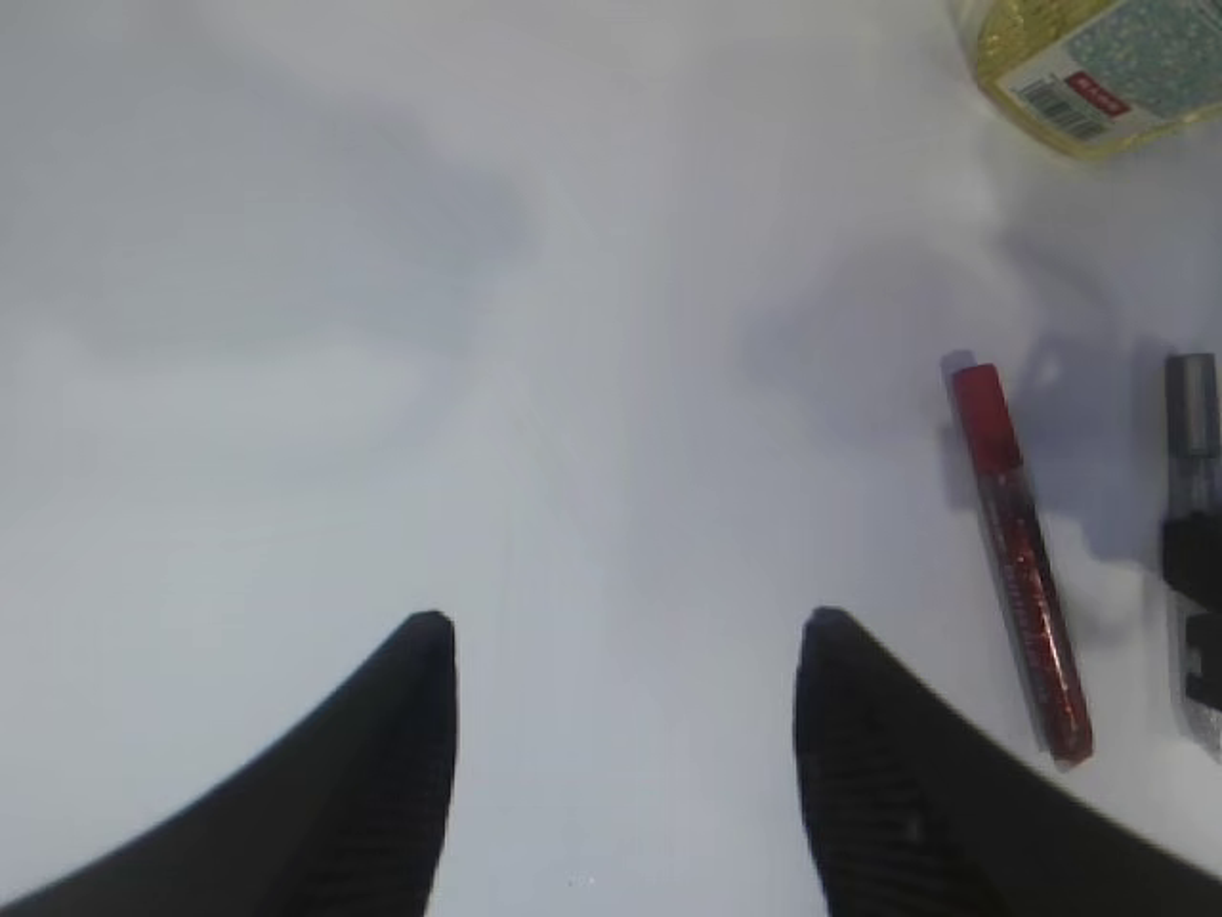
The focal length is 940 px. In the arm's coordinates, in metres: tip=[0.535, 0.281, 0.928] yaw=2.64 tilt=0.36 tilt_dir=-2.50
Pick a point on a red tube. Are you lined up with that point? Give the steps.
Red tube: at (1022, 554)
Where the gripper would land: (538, 510)
Gap right in the picture ≈ 0.145 m
Gap up in the picture ≈ -0.013 m
Picture right, in the arm's axes = (cos(yaw), sin(yaw)) = (cos(2.64), sin(2.64)) = (-0.877, 0.481)
Picture up, in the arm's axes = (-sin(yaw), cos(yaw)) = (-0.481, -0.877)
Move = gap right * picture right + gap up * picture up = 0.145 * (-0.877, 0.481) + (-0.013) * (-0.481, -0.877) = (-0.121, 0.081) m
New position = tip + move = (0.535, 0.281) + (-0.121, 0.081) = (0.414, 0.362) m
Length of the move = sqrt((-0.121)^2 + 0.081^2) = 0.146 m
Lined up (within 0.02 m)? 0.146 >= 0.02, so no
